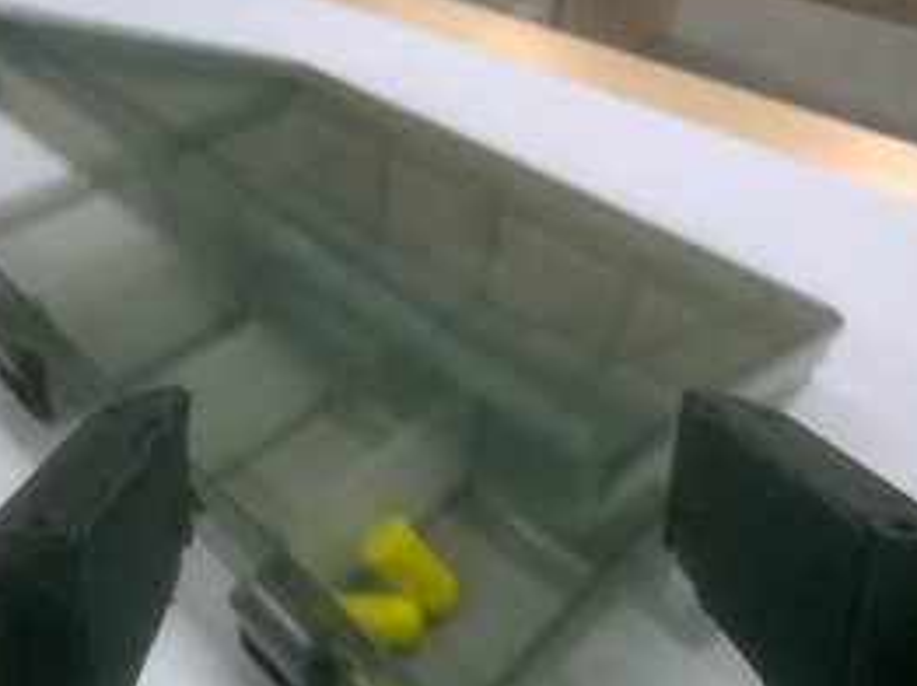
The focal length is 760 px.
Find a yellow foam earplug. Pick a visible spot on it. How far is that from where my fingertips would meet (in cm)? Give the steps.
Where the fingertips would meet: at (420, 430), depth ≈ 11.2 cm
Yellow foam earplug: at (400, 554), depth ≈ 17.0 cm
Forward = object depth − fingertip depth = 17.0 − 11.2 = 5.8 cm
Right of the fingertips ≈ 0.0 cm
Down from the fingertips ≈ 3.1 cm
Total distance = √(forward² + right² + down²) = √(5.8² + 0.0² + 3.1²) = 6.6 cm
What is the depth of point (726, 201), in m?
0.30
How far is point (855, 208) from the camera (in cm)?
29.5
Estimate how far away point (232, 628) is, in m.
0.18
